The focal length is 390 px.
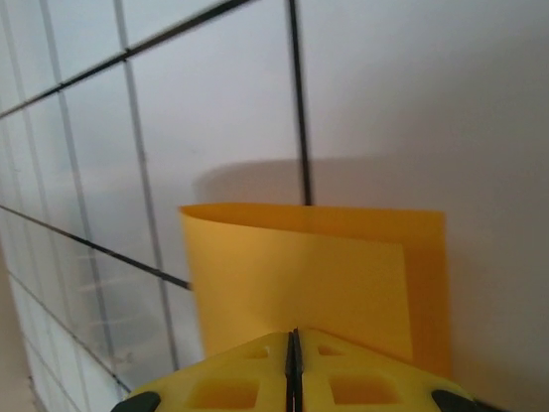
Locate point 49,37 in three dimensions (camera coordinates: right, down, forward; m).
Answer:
(-0.136, -0.102, 0.239)

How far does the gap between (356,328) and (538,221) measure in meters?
0.040

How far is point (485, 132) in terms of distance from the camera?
7.1 centimetres

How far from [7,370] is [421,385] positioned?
2.454 feet

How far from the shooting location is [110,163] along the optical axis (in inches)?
8.15

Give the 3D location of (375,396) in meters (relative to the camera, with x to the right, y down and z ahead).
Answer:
(0.019, 0.035, 0.071)

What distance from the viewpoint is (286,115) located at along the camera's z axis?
0.108m

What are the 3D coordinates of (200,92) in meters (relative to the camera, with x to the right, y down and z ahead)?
(-0.025, -0.039, 0.135)

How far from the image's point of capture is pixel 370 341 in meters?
0.082

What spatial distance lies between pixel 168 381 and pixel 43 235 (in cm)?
35.0

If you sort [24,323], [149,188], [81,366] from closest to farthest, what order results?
1. [149,188]
2. [81,366]
3. [24,323]

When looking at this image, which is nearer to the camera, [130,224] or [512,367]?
[512,367]

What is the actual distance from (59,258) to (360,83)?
32.5 cm

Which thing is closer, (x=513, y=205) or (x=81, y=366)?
(x=513, y=205)

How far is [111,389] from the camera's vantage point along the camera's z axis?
0.297 metres

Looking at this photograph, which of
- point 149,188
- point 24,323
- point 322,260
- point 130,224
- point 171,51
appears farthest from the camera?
point 24,323

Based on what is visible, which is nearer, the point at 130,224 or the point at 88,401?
the point at 130,224

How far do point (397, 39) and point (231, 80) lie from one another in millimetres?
57

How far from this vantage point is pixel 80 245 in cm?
27.8

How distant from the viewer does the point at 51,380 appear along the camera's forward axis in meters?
0.494

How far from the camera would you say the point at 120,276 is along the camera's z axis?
0.231 meters

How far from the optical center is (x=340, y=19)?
8.9 centimetres

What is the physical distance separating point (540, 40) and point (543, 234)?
3.3 cm
